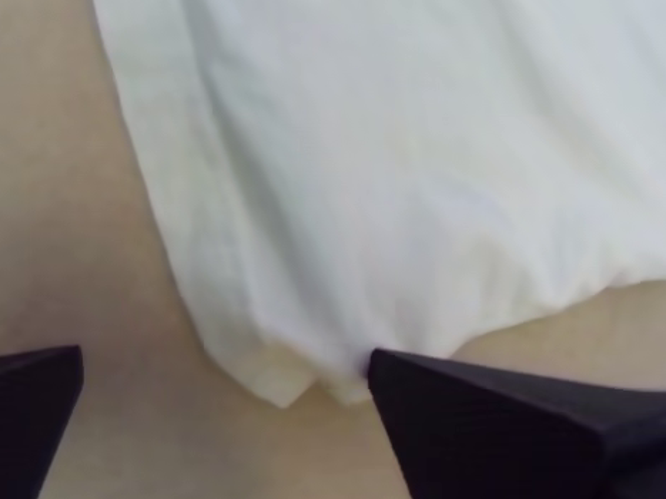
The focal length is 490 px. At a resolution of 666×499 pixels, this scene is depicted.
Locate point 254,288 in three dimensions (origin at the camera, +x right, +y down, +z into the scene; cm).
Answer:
(-2.0, 1.0, 12.4)

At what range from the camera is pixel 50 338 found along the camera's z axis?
10.8 centimetres

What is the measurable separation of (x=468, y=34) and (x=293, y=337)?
4.05 inches

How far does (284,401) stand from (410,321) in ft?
0.14

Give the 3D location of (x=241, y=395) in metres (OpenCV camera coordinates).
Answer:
(-0.024, 0.041, 0.130)

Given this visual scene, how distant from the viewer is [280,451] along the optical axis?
0.452ft

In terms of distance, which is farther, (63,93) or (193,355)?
(193,355)

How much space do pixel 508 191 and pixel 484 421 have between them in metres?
0.09

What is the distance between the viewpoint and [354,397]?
0.14 m

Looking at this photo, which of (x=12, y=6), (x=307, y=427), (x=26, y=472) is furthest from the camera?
(x=307, y=427)

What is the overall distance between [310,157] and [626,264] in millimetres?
140

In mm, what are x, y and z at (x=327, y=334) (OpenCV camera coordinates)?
(-1, 23, 132)

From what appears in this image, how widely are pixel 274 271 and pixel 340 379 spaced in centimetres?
3.7

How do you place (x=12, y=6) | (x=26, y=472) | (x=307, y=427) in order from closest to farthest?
(x=26, y=472) < (x=12, y=6) < (x=307, y=427)

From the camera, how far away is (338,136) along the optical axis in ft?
0.42

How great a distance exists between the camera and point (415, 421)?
94 millimetres

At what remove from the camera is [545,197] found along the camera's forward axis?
0.510 feet

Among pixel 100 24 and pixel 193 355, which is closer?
pixel 100 24

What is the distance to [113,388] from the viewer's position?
116 millimetres

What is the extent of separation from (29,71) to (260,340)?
0.09m

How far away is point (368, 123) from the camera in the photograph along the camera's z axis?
13.0cm

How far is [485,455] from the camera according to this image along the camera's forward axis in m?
0.07

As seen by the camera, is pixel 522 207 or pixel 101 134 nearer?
pixel 101 134
